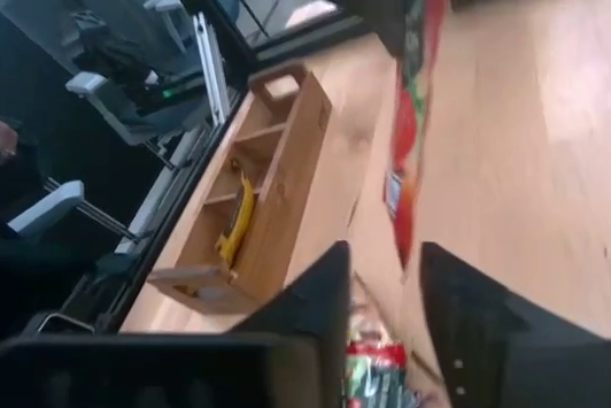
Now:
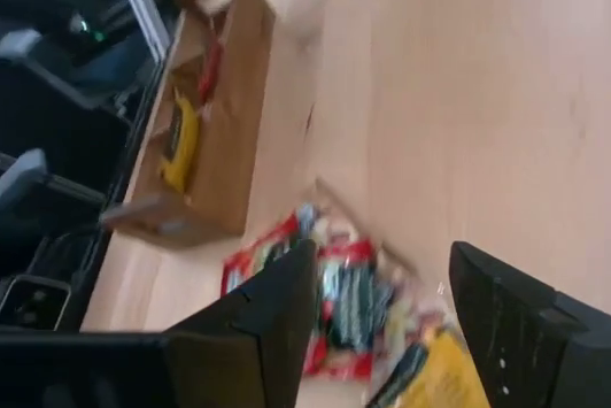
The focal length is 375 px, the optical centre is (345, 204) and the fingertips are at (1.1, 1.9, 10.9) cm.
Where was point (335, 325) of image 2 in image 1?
out of view
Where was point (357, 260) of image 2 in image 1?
[388, 362]
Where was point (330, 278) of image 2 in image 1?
[359, 377]
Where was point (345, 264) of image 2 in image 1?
[375, 364]
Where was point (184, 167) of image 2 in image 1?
[236, 244]
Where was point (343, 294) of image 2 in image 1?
[372, 395]
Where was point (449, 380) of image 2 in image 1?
out of view
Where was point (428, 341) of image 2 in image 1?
out of view
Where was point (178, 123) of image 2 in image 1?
[239, 203]
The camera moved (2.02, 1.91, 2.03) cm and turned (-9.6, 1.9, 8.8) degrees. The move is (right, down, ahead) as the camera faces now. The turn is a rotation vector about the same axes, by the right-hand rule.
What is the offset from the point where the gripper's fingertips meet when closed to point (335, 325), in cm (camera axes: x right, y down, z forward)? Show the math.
Match in image 1: out of view, so can't triangulate
Depth by eye ≈ 18.4 cm
Right of the camera = (x - centre x) × depth / focal length = (335 - 345) × 18.4 / 375 = -0.5 cm
Down from the camera = (y - centre y) × depth / focal length = (325 - 204) × 18.4 / 375 = 5.9 cm
From the fingertips = (right, down, depth) - fingertips = (-0.5, 5.9, 18.4) - (1.1, 1.9, 10.9) = (-1.6, 4.0, 7.5) cm
Would the fingertips close on that exact spot? no
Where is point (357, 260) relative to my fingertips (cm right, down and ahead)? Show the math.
Match in image 1: (388, 362)
Lens distortion: small
With the camera's turn undone = (388, 362) rotated by (9.6, -1.9, -8.8) degrees = (391, 285)
Parallax in x = 391 - 357 = 34 px
Pixels from centre = 391 - 345 = 46 px
Depth = (focal length × move right - pixels from centre × move ahead) / parallax = (375 × 2.02 - 46 × 2.03) / 34 = (757.5 - 93.38) / 34 = 664.12 / 34 = 19.5 cm
Right of the camera = (x - centre x) × depth / focal length = (357 - 345) × 19.5 / 375 = 0.6 cm
Down from the camera = (y - centre y) × depth / focal length = (260 - 204) × 19.5 / 375 = 2.9 cm
From the fingertips = (right, down, depth) - fingertips = (0.6, 2.9, 19.5) - (1.1, 1.9, 10.9) = (-0.5, 1.0, 8.6) cm
Would the fingertips close on that exact spot? no
